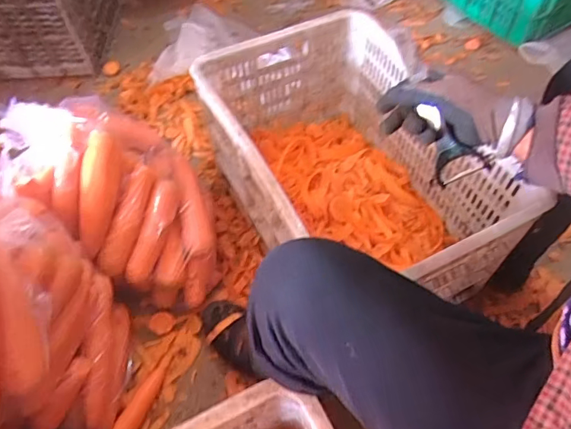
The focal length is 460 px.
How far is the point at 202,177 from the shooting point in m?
1.003

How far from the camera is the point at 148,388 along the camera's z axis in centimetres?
72.9

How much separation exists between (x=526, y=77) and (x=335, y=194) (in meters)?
0.667

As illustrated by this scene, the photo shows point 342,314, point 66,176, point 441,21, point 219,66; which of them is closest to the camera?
point 342,314

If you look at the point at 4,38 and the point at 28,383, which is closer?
the point at 28,383

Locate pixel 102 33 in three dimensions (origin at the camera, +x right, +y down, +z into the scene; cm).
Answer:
(-49.2, -48.7, 124.7)

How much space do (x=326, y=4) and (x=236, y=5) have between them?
27.2 centimetres

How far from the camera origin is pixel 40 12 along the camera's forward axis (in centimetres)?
105.4

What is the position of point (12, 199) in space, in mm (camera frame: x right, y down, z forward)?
(-381, -21, 647)

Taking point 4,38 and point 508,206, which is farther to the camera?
point 4,38

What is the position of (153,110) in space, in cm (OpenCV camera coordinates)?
(-31.7, -24.8, 110.7)

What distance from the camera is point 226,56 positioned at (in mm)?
821

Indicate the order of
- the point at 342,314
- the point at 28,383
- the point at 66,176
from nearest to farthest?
the point at 342,314 < the point at 28,383 < the point at 66,176

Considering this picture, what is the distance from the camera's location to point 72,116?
707mm

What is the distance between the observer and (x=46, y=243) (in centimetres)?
59.6

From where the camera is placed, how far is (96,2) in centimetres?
121.0

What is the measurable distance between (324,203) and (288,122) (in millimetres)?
264

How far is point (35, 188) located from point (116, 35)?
766mm

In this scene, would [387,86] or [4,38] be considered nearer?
[387,86]

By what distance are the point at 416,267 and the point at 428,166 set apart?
349mm

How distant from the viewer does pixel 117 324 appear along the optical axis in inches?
28.95

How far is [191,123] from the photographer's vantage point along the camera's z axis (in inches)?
42.66

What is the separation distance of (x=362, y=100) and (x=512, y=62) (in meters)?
0.504
